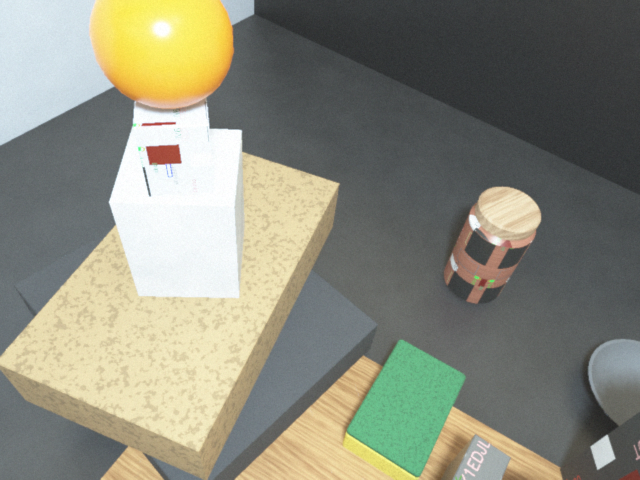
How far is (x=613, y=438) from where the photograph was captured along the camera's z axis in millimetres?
370

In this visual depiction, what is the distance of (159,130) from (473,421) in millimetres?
356

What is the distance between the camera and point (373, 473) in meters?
0.42

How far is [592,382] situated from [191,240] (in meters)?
0.37

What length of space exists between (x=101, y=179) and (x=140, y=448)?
348 mm

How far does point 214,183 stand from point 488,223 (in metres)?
0.25

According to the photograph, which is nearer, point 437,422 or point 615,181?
point 437,422

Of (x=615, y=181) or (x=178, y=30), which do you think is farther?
(x=615, y=181)

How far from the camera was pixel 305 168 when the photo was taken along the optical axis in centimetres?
65.1

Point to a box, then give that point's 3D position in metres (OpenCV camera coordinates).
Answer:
(174, 149), at (-0.080, -0.050, 0.289)

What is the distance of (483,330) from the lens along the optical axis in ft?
1.71

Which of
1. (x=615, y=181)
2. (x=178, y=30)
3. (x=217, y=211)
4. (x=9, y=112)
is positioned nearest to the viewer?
(x=178, y=30)

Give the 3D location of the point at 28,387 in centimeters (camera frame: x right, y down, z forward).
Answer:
(-19.9, 10.1, 35.8)

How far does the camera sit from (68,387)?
0.34 metres

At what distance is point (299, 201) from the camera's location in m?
0.46

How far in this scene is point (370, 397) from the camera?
0.43m

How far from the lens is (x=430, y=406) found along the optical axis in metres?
0.43

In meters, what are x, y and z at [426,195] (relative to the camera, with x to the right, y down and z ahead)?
(0.129, -0.054, 0.638)
